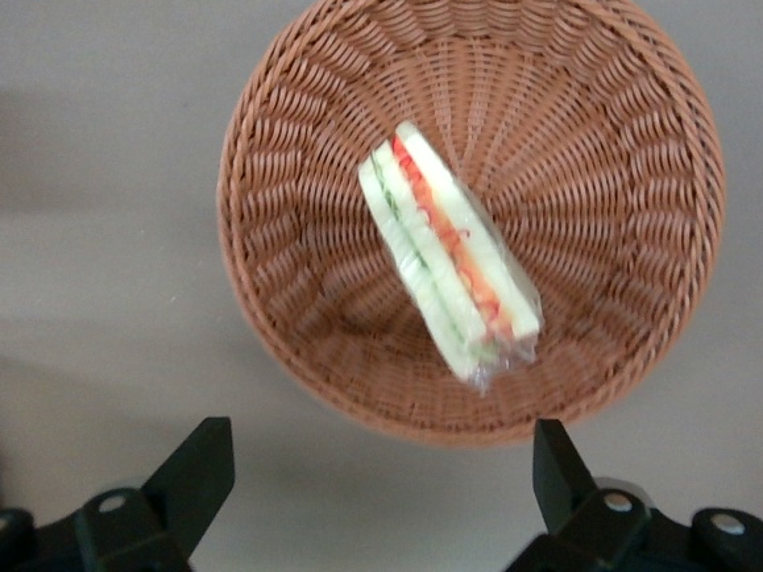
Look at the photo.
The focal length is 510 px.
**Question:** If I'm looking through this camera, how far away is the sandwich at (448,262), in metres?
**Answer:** 0.257 metres.

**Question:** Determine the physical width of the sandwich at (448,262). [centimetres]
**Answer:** 5.4 centimetres.

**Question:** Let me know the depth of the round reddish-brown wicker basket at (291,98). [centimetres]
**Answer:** 29.5 centimetres.

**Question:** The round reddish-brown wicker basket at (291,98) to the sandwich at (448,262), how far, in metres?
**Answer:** 0.136 metres.

